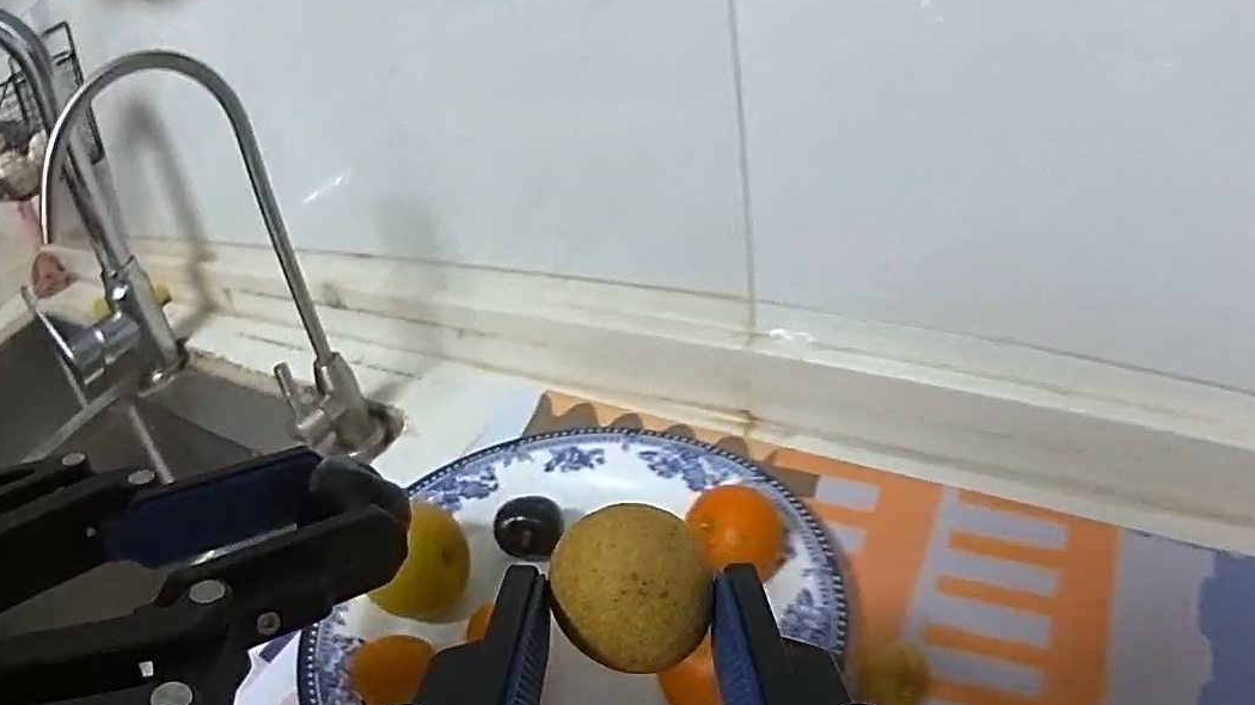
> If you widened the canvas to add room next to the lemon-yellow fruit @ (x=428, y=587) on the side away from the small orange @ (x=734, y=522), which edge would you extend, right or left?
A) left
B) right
A
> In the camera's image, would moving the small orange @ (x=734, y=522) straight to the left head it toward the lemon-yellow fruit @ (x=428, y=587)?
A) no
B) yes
B
